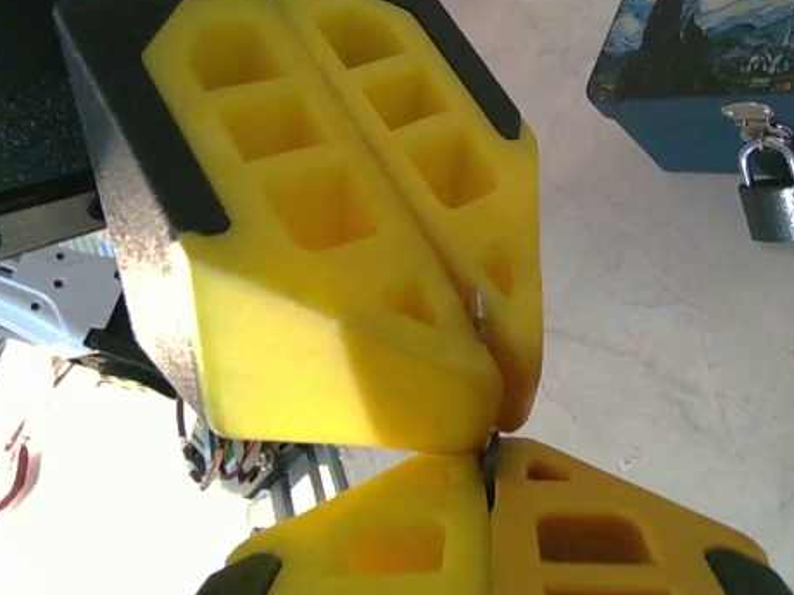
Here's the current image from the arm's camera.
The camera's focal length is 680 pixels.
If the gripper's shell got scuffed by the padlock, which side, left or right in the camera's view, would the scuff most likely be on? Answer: right
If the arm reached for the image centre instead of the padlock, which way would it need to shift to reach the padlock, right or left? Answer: right
